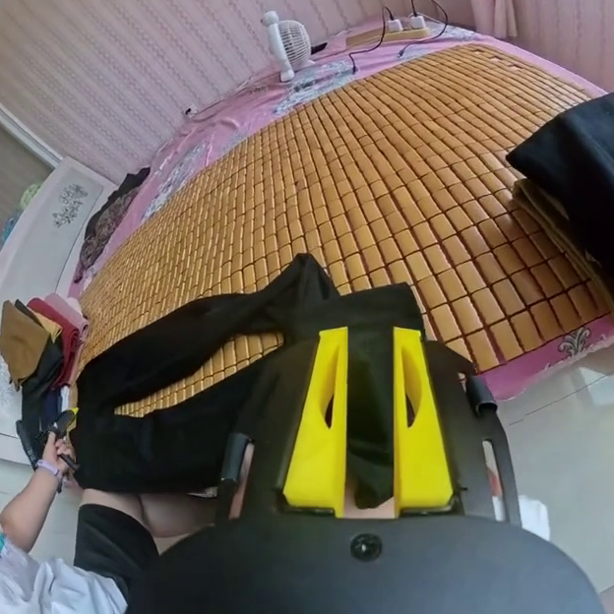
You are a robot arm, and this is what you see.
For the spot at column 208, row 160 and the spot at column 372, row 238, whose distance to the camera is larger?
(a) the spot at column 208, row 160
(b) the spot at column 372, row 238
a
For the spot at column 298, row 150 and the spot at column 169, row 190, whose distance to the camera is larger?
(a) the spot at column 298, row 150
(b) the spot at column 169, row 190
b
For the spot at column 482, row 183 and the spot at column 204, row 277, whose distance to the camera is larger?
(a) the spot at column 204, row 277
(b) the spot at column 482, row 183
a
